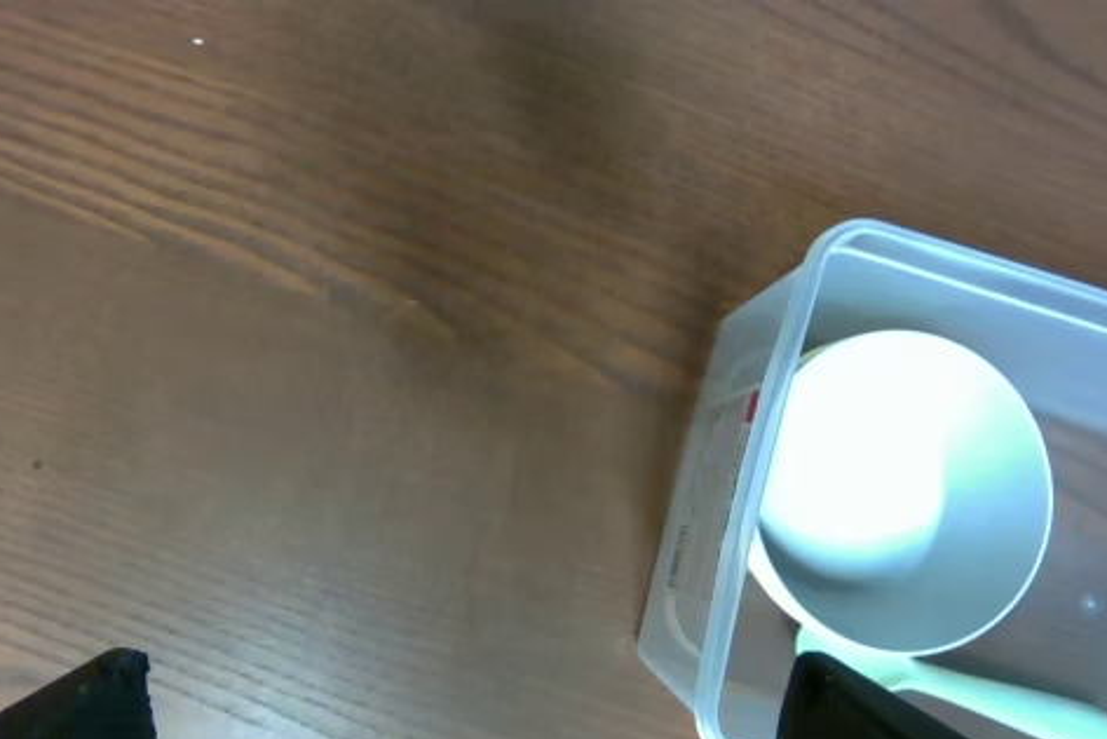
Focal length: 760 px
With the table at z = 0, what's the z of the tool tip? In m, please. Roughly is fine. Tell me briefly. The fingertips are 0.23 m off the table.
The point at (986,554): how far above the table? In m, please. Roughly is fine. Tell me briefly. Measured up from the table, the point at (986,554) is at 0.05 m.
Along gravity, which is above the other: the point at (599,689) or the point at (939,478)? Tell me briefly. The one that's higher is the point at (939,478).
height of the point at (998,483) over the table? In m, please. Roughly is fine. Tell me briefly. The point at (998,483) is 0.05 m above the table.
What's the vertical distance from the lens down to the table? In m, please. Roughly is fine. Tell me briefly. The lens's height over the table is 0.33 m.
